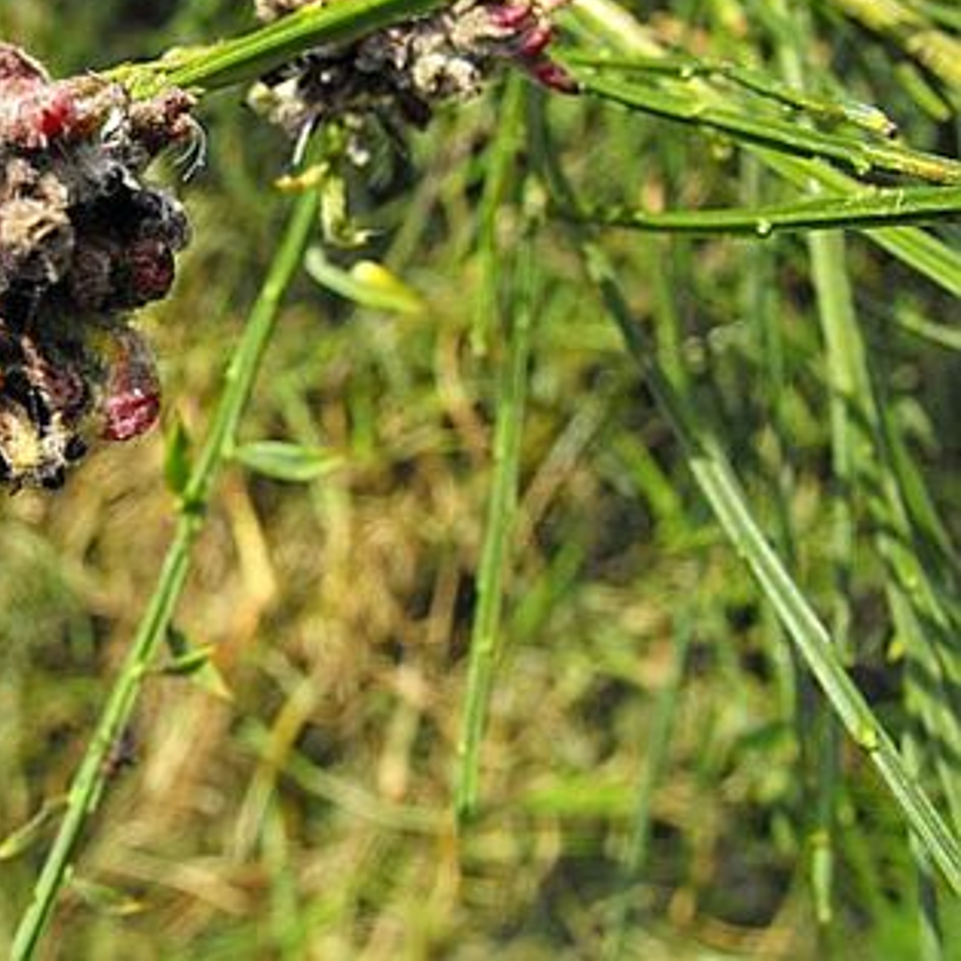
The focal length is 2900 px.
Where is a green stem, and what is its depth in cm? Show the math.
Pixel: (506, 463)
Edges: (469, 818), (518, 84)
Span in the image = sqrt((518 - 469)^2 + (818 - 84)^2) = 736 px
Real span ≈ 4.5 cm
Depth = focal length * real span / span in the image = 2900 * 4.5 / 736 = 17.7 cm
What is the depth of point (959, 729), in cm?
17.4
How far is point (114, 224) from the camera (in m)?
0.12
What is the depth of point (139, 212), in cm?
12.3
